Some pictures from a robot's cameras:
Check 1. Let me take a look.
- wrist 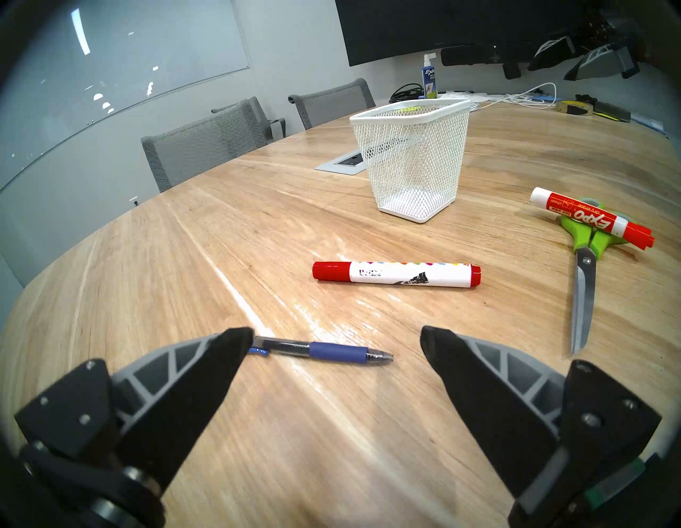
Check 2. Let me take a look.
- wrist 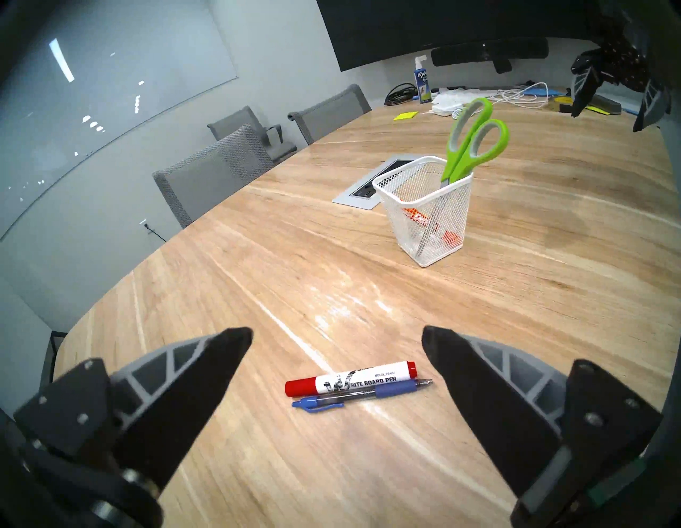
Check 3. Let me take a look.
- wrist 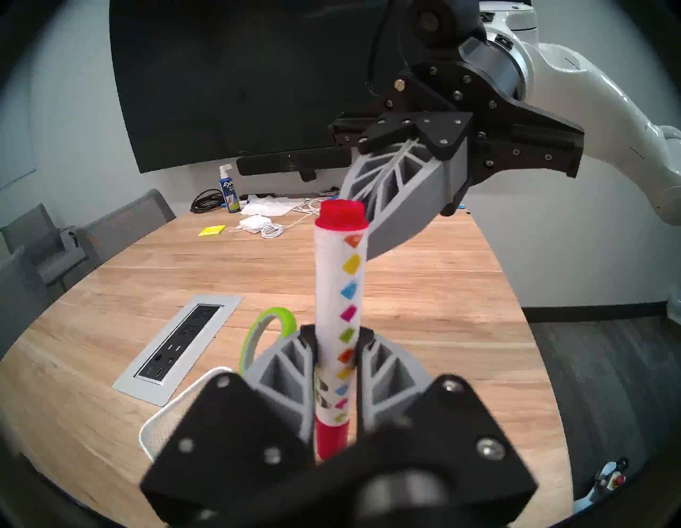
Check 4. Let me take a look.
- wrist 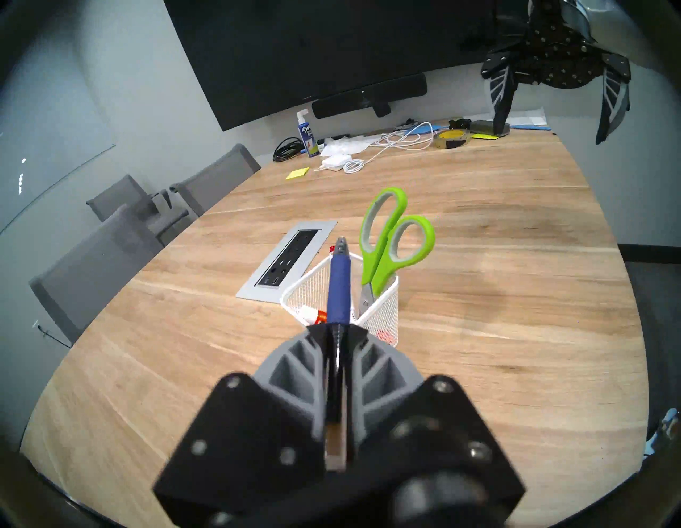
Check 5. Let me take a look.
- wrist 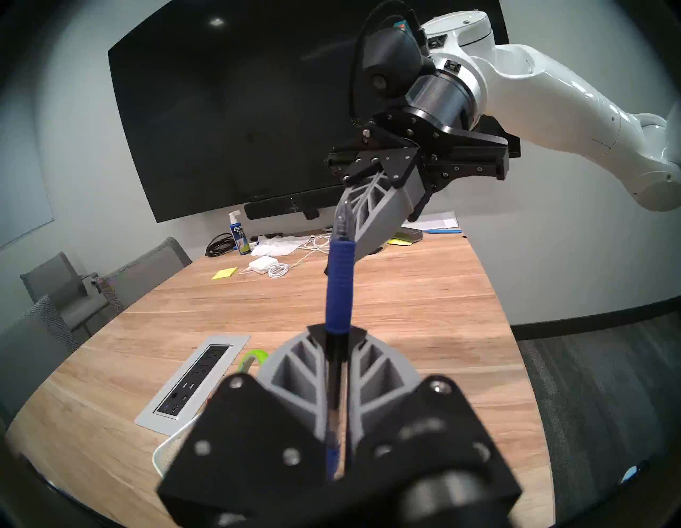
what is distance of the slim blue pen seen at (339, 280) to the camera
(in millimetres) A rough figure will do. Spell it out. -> one hundred three millimetres
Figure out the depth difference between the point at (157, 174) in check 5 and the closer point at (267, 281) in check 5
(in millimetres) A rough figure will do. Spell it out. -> three hundred thirty-one millimetres
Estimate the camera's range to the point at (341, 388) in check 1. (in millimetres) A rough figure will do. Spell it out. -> one hundred fifty-three millimetres
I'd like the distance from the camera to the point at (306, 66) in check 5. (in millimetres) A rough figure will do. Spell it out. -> eight hundred thirty-seven millimetres
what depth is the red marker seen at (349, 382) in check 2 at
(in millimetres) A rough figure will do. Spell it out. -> two hundred forty-five millimetres
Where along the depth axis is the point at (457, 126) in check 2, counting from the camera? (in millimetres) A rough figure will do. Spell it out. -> two hundred eighty-seven millimetres
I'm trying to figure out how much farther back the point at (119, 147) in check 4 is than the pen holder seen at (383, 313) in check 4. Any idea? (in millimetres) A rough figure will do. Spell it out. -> one thousand six hundred thirty millimetres
